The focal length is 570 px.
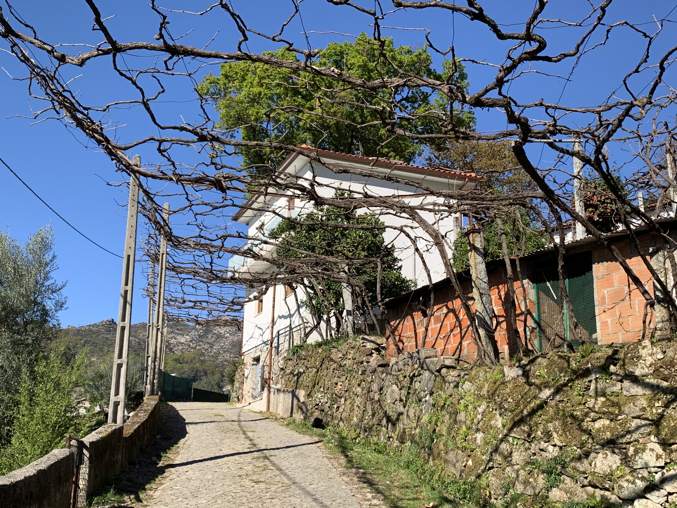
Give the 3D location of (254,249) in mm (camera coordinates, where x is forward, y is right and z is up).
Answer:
(19516, -2896, 141)

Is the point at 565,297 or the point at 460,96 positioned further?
the point at 565,297

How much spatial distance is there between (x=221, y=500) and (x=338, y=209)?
9690 millimetres

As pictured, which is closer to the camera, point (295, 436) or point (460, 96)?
point (460, 96)

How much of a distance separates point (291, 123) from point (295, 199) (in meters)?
8.13

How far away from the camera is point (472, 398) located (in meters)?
7.60

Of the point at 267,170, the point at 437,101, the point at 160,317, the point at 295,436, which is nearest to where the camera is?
the point at 267,170

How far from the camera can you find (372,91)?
5254 millimetres

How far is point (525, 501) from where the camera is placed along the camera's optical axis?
602cm

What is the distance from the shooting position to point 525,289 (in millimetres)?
8750

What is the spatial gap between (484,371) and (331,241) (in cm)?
742

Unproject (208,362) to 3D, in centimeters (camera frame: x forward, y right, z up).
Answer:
(5544, -1269, -1060)

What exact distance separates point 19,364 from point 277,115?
39.4 feet

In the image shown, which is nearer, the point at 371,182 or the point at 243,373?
the point at 371,182

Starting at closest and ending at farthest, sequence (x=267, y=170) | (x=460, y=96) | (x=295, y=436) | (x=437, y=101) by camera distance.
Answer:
(x=460, y=96) → (x=267, y=170) → (x=295, y=436) → (x=437, y=101)

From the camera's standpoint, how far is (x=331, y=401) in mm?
13922

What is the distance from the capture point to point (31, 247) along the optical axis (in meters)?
17.0

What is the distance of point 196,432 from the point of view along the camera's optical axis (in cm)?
1344

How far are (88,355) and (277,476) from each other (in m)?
28.0

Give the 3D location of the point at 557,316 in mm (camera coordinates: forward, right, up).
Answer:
(8742, 3373, -954)

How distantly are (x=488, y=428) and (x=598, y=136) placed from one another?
12.4 feet

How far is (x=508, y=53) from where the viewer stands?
4.30 meters

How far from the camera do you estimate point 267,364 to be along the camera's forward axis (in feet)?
73.9
